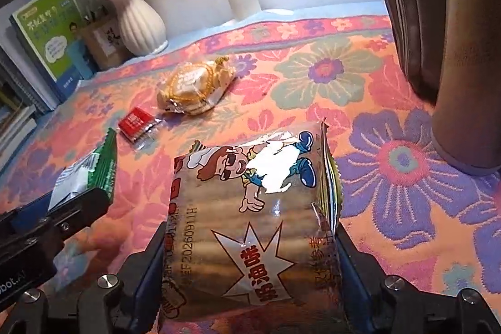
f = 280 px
Question: If the gripper fingers can only open to 3 centimeters, is the cracker bag seen at [254, 208] narrow enough to fit between them? Format: JSON
Answer: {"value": false}

Question: Please say whether the tan cylinder appears left or right of the cracker bag seen at [254, 208] in the photo. Format: JSON
Answer: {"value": "right"}

Question: In image coordinates, must the tan cylinder move up or down to reach the cracker bag seen at [254, 208]? Format: JSON
Answer: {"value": "down"}

